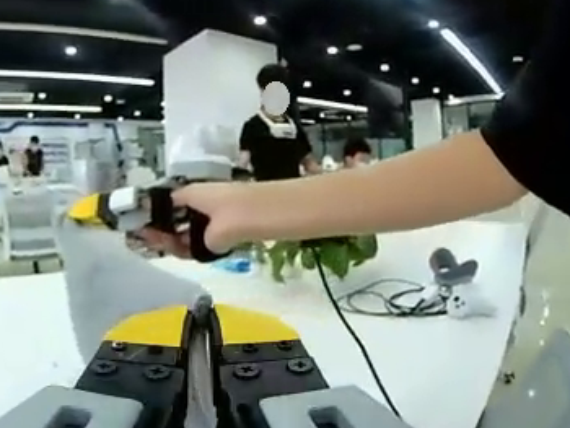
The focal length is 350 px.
Given pixel (442, 288) and pixel (324, 70), the farther one from the lens is pixel (324, 70).
The 3D distance between pixel (52, 344) and pixel (49, 12) comes to 3.70 meters.
From the viewpoint of this photo, pixel (114, 178) is 3.46 meters away.
Compared with pixel (52, 344), pixel (0, 4) is farther from the lens by 1.53 meters.
From the viewpoint of this photo, pixel (49, 12) is 2.56 meters away.
Pixel (368, 355) is at a depth of 0.63 meters.
Taking depth into account, pixel (0, 4) and pixel (114, 178) are 2.37 meters apart.
